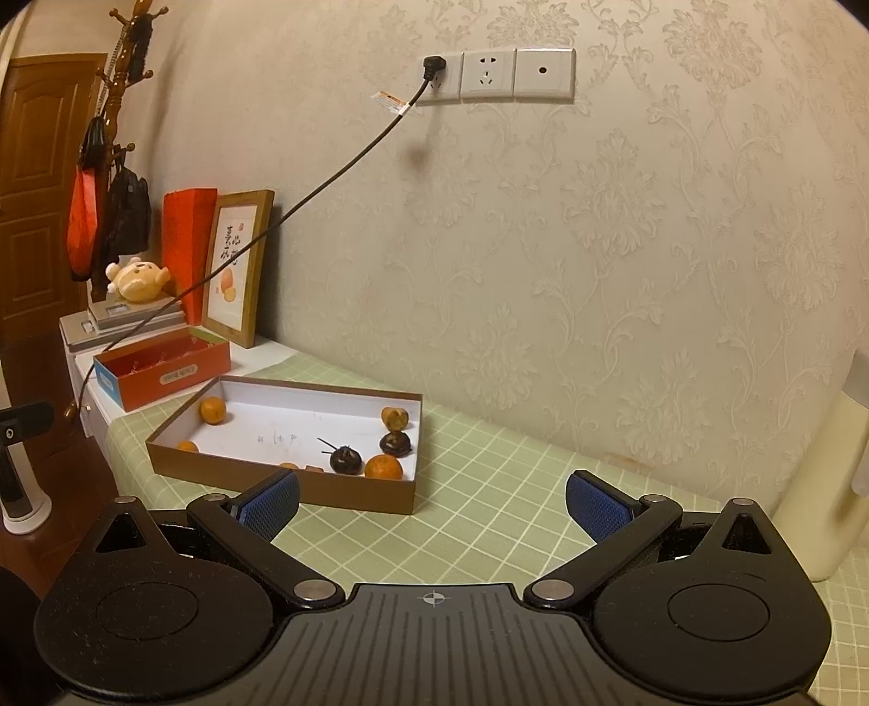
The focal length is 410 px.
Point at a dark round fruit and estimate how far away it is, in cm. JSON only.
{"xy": [396, 442], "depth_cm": 51.4}
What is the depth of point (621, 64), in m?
0.38
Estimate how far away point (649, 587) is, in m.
0.05
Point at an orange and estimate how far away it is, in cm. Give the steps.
Pixel: (384, 466)
Edges: (365, 465), (401, 467)
Apparent size = sqrt((401 - 365)^2 + (467 - 465)^2) = 36 px
Actual size ≈ 4.1 cm
Distance from the camera = focal length * actual size / apparent size = 410 * 4.1 / 36 = 46.7 cm
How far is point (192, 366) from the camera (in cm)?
63.6
